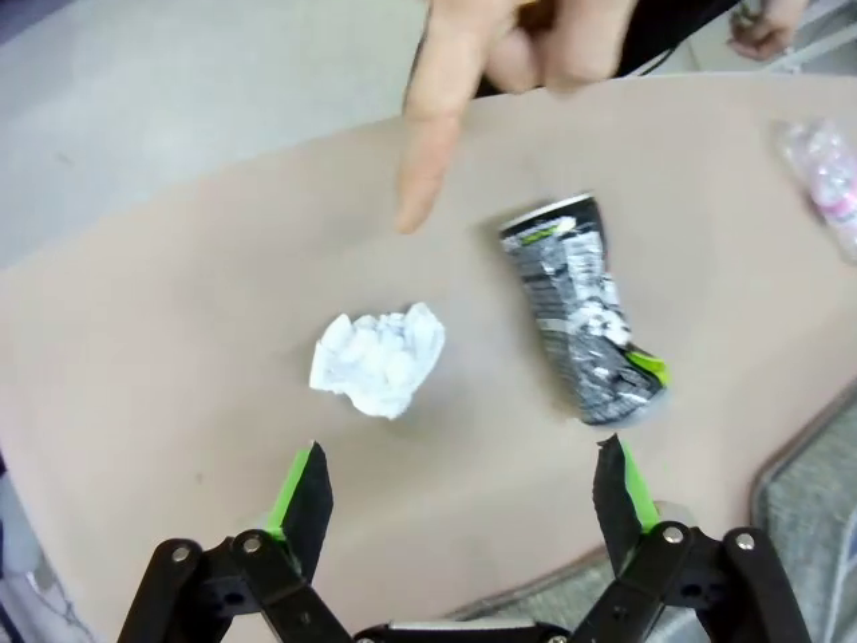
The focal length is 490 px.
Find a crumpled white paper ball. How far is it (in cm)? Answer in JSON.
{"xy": [378, 359], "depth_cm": 22.3}
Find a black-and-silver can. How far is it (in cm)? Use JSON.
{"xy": [581, 311], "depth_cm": 21.7}
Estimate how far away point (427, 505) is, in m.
0.245
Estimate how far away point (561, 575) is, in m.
0.256
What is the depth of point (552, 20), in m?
0.148
